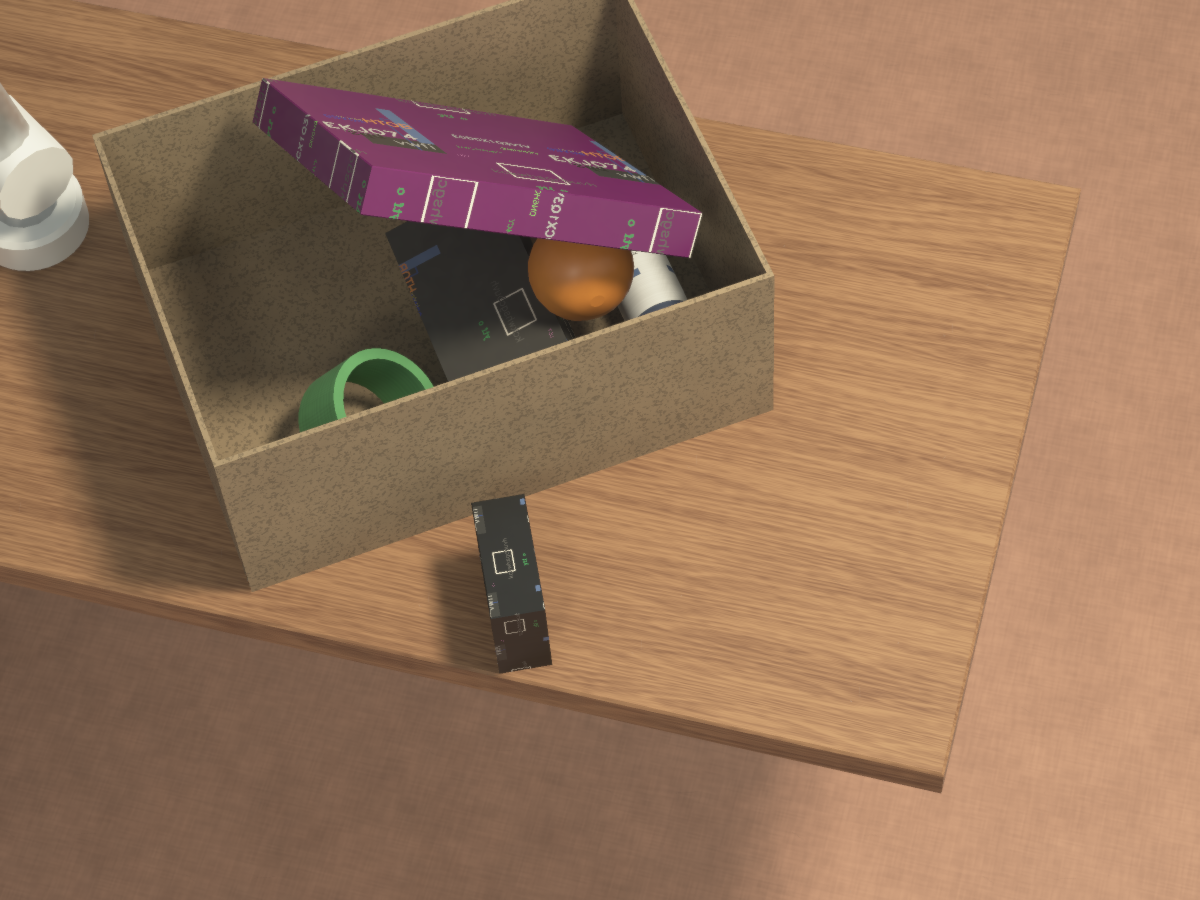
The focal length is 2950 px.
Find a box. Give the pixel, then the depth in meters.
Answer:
(473, 170), 1.964 meters

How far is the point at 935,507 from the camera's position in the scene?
2.105 meters

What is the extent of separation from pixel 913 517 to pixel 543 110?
0.438m

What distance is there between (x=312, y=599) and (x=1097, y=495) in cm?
112.1

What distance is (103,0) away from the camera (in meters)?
3.364

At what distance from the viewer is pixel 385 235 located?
225.0cm

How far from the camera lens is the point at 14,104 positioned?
214.7 cm

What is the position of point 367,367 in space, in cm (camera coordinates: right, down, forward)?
(-16.6, -5.9, 211.2)

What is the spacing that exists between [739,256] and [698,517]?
0.189 metres

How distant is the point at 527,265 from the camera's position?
6.969 feet

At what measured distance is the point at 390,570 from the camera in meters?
2.099

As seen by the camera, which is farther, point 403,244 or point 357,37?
point 357,37

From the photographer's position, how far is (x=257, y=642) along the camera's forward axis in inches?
114.84

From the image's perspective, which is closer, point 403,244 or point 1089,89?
point 403,244

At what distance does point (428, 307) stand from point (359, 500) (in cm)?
16.9

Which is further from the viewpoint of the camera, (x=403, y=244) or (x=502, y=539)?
(x=403, y=244)

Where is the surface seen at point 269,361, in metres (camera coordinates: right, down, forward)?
(-0.245, -0.066, 2.194)

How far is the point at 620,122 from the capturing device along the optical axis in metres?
2.297
